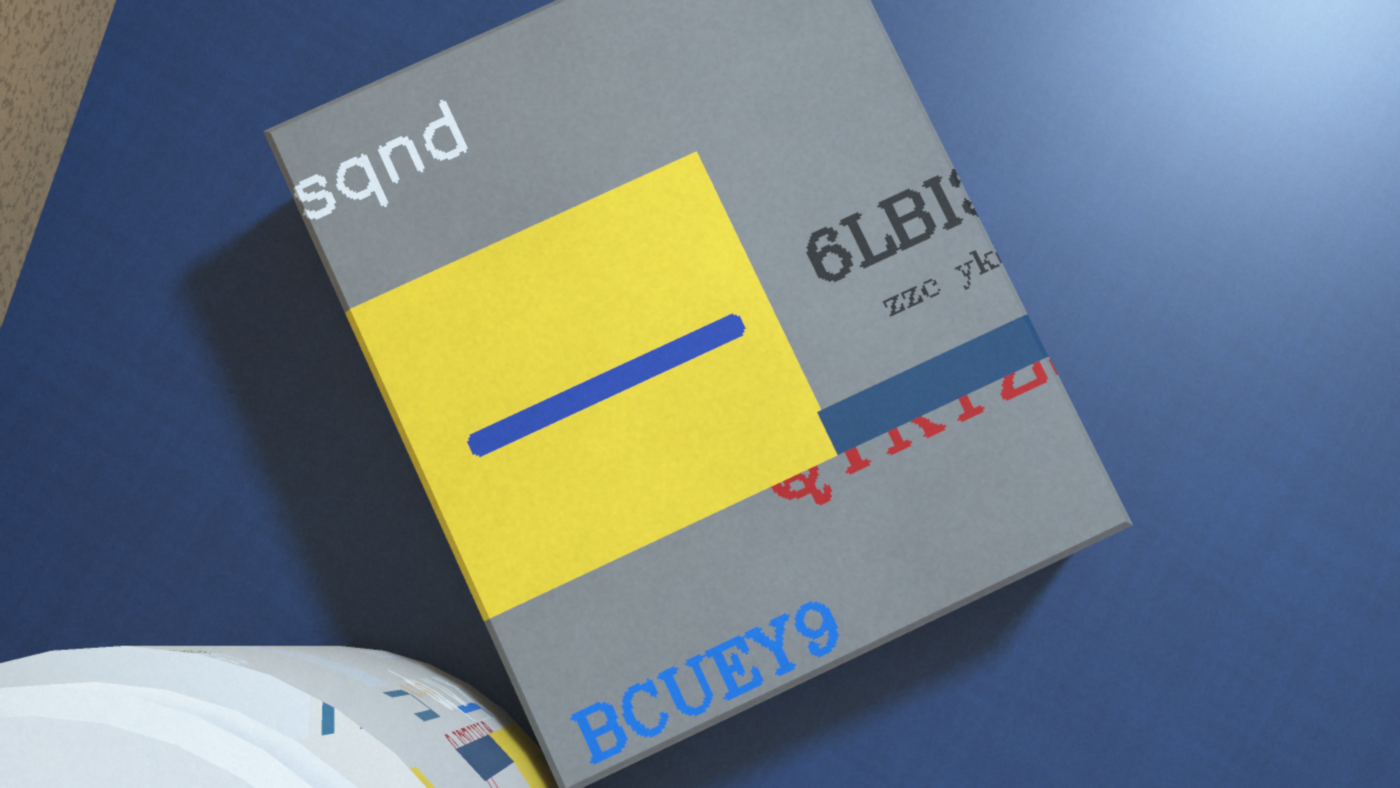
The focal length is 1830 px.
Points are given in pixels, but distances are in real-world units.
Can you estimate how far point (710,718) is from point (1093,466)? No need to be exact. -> Close to 2 inches.
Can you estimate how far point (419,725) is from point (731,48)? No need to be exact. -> Close to 4 inches.
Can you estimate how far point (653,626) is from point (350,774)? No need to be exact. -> Close to 3 inches.
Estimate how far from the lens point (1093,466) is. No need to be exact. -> About 9 inches from the camera.
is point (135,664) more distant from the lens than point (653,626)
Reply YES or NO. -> NO.
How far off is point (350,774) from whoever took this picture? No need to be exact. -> Point (350,774) sits about 6 inches away.
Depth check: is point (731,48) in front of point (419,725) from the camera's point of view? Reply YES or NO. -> NO.
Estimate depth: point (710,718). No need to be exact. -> About 8 inches.
